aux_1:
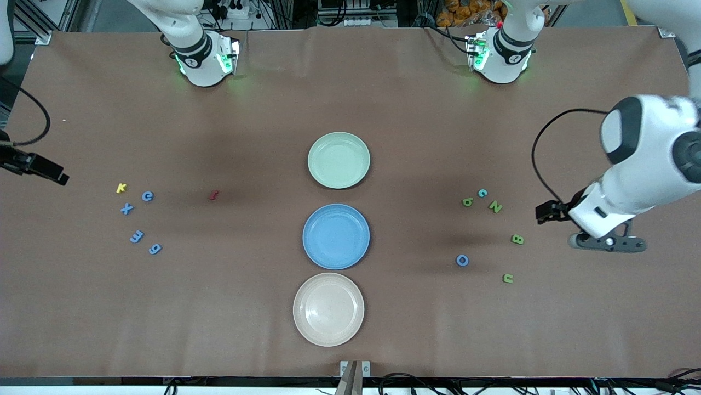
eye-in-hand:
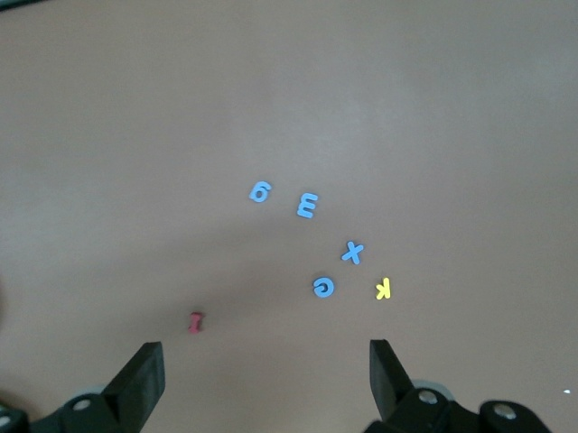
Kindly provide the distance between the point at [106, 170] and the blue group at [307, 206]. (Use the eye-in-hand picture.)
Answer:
315 millimetres
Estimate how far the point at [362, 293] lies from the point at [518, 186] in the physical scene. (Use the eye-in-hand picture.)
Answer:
299 millimetres
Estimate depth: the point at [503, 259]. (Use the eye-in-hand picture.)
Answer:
559 millimetres
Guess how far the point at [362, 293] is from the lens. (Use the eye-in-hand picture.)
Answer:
562 millimetres
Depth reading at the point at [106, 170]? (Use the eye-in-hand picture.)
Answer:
535 millimetres
